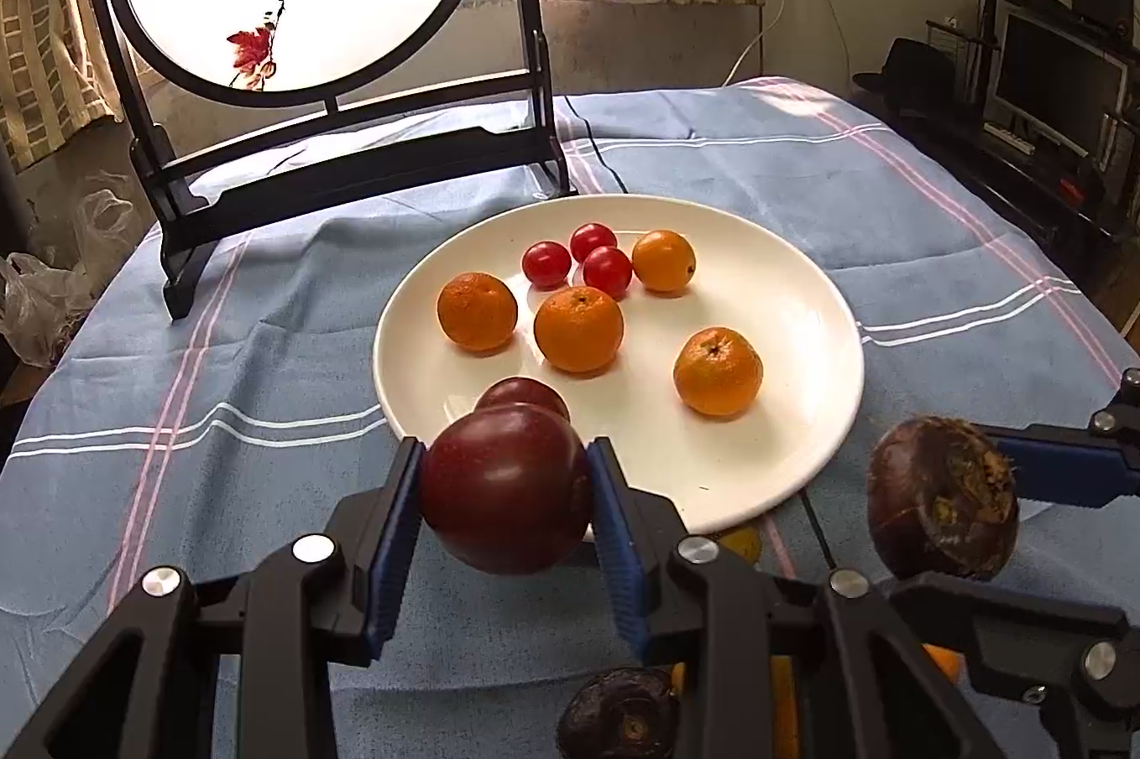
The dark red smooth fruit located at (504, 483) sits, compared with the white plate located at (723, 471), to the left in the photo.
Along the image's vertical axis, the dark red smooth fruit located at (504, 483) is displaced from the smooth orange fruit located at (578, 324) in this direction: down.
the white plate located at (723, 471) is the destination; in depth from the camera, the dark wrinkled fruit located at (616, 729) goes farther
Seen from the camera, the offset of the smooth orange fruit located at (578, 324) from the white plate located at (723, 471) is 0.061 m left, 0.066 m up and 0.040 m forward.
